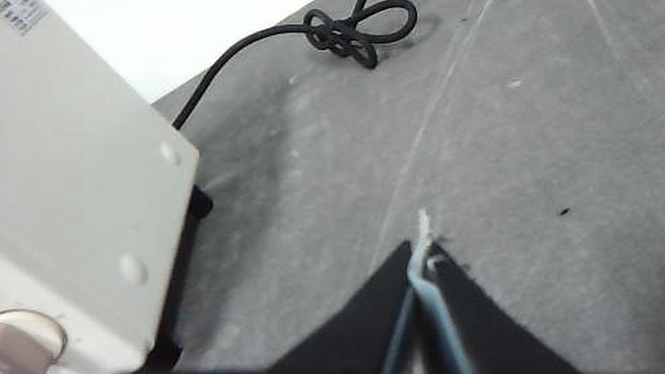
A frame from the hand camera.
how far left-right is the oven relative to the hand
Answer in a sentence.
The arm's lateral step to align the jaws with the oven is 7.3 inches to the left.
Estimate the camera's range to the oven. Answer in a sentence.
The distance between the lens and the oven is 12.5 inches.
